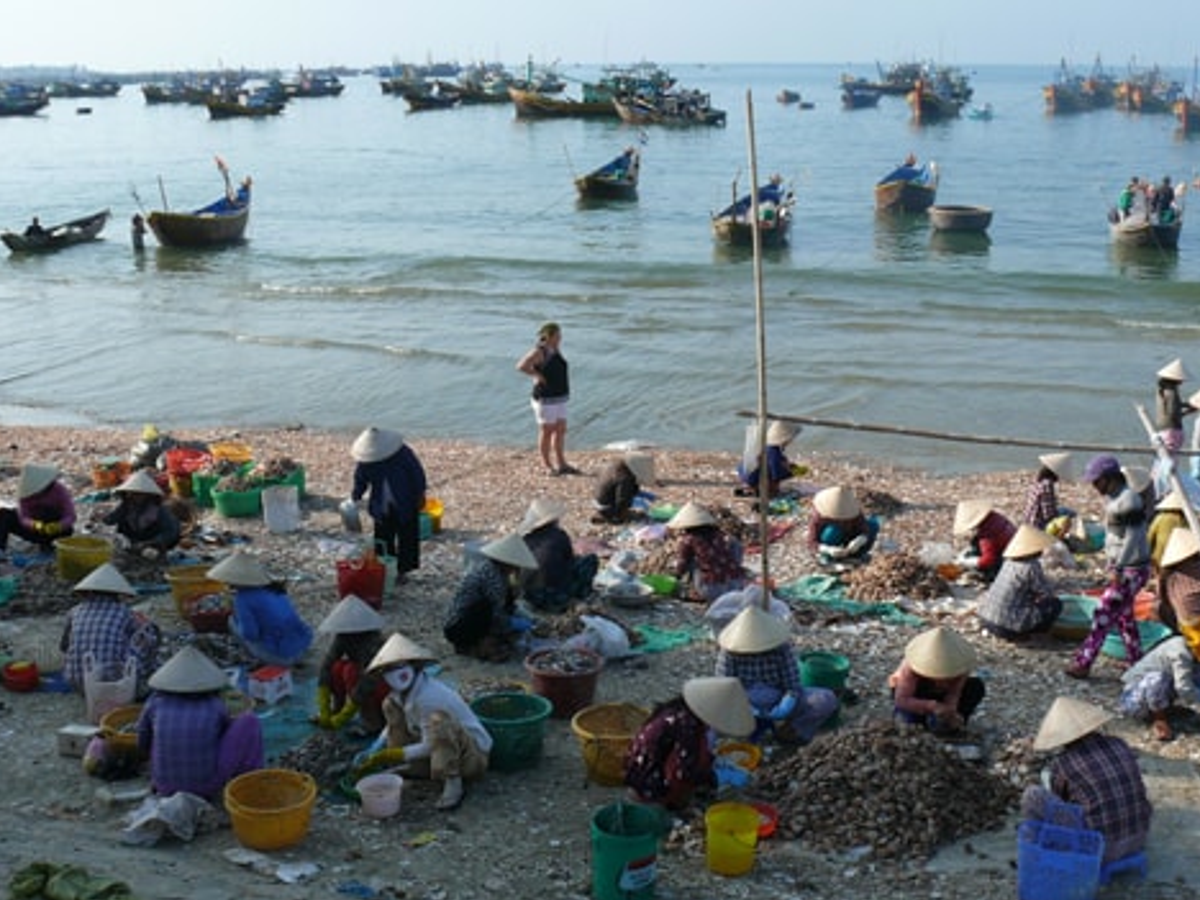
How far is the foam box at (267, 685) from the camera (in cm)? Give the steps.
Opposite edges: (246, 685), (293, 685)
Actual size ≈ 28.2 cm
Size in the image = 293 − 246 = 47 px
Focal length ≈ 1420 px
Distance from the camera = focal length × actual size / size in the image = 1420 × 28.2 / 47 = 852.0 cm
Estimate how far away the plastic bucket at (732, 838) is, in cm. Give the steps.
Opposite edges: (731, 801), (731, 877)
Actual size ≈ 34.8 cm
Size in the image = 877 − 801 = 76 px
Distance from the camera = focal length × actual size / size in the image = 1420 × 34.8 / 76 = 650.2 cm
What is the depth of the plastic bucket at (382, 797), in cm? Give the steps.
Opposite edges: (355, 788), (403, 788)
Actual size ≈ 23.9 cm
Size in the image = 403 − 355 = 48 px
Distance from the camera = focal length × actual size / size in the image = 1420 × 23.9 / 48 = 707.0 cm
